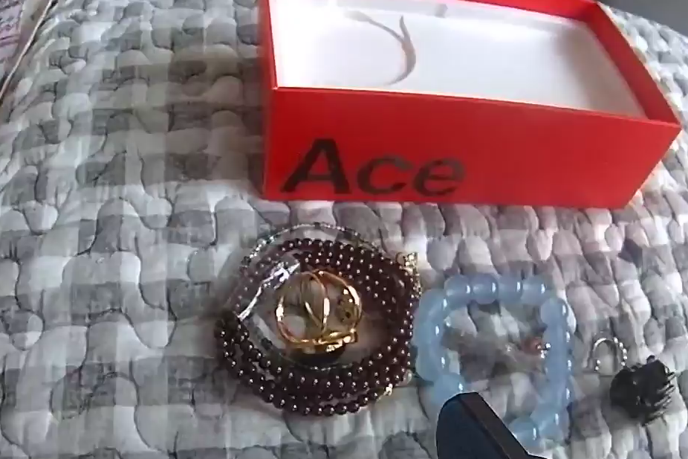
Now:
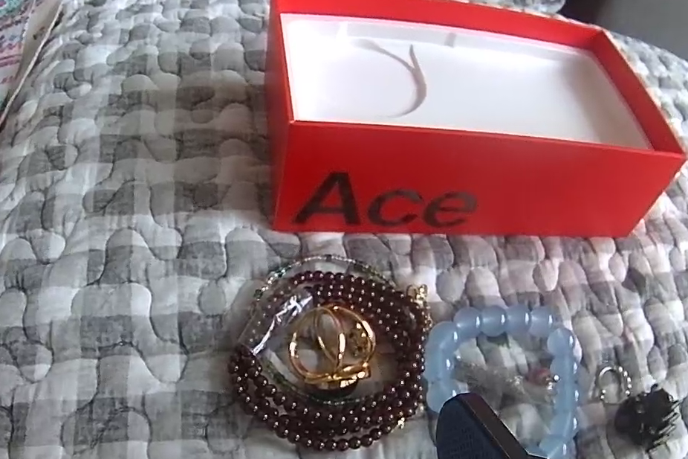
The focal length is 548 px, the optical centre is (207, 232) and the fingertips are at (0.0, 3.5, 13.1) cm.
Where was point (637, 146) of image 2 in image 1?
[631, 114]
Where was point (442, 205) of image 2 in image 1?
[432, 173]
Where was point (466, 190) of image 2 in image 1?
[456, 157]
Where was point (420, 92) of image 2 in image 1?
[409, 61]
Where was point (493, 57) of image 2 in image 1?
[485, 27]
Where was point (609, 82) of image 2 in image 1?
[604, 54]
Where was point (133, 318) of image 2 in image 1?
[122, 285]
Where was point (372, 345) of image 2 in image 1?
[358, 311]
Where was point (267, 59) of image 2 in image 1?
[259, 32]
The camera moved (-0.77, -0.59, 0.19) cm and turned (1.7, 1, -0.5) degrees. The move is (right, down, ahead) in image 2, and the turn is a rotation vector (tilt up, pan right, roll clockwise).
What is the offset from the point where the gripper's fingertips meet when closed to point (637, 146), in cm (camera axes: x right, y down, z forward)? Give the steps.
In image 1: (631, 114)
Lens distortion: too large to triangulate
Estimated depth ≈ 18.9 cm
Right of the camera ≈ 19.5 cm
Down from the camera ≈ -3.9 cm
From the fingertips = (right, down, depth) − fingertips = (19.5, -3.9, 18.9) − (0.0, 3.5, 13.1) = (19.5, -7.4, 5.8) cm
If I closed now, would that point be between the fingertips? no
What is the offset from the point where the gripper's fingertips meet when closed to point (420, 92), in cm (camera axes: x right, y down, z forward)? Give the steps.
In image 1: (409, 61)
Lens distortion: large, but it mostly cancels out here
With the camera's turn undone = (409, 61) rotated by (-1.7, -1, 0.5) degrees = (398, 81)
Parallax in x = 398 − 420 = -22 px
Pixels from centre = 398 − 207 = 191 px
Depth = (focal length × move right − pixels from centre × move ahead) / parallax = (548 × (-0.77) − 191 × 0.19) / (-22) = (-421.96 − 36.29) / (-22) = -458.25 / (-22) = 20.8 cm
Right of the camera ≈ 8.8 cm
Down from the camera ≈ -5.7 cm
From the fingertips = (right, down, depth) − fingertips = (8.8, -5.7, 20.8) − (0.0, 3.5, 13.1) = (8.8, -9.2, 7.7) cm
If I closed now, would that point be between the fingertips? no
